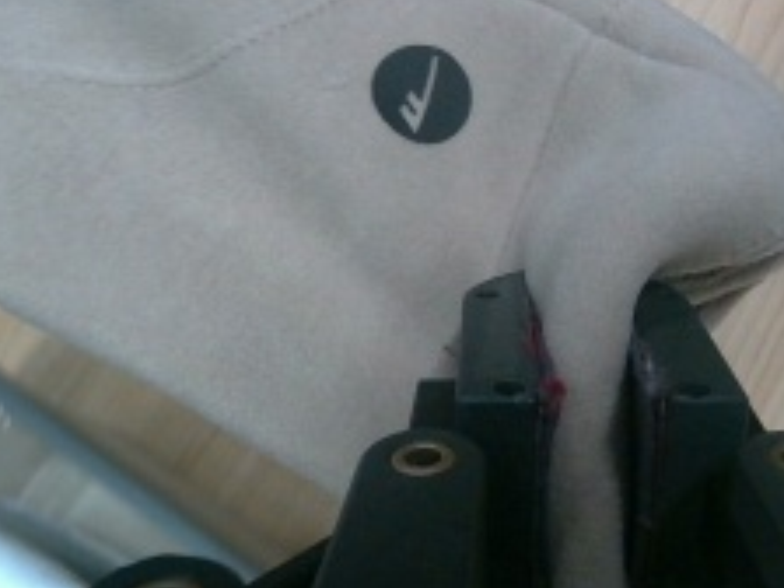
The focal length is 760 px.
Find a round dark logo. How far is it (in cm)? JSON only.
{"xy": [421, 85], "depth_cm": 13.2}
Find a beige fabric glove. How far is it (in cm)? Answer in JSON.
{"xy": [225, 117], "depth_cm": 12.9}
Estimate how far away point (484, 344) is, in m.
0.090
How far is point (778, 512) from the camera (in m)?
0.065
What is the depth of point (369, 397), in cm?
12.4
